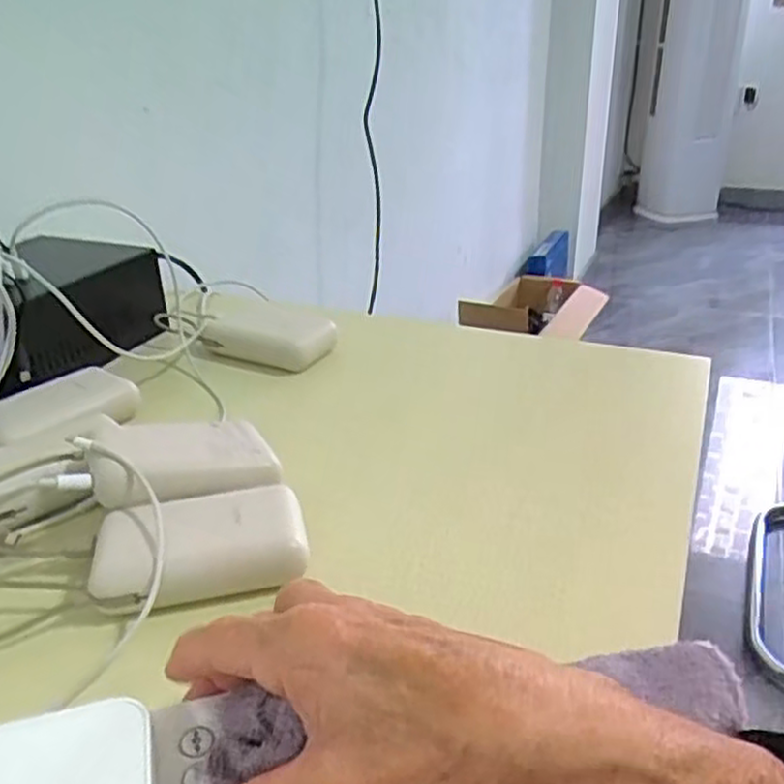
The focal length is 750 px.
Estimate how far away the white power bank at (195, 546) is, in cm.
38.0
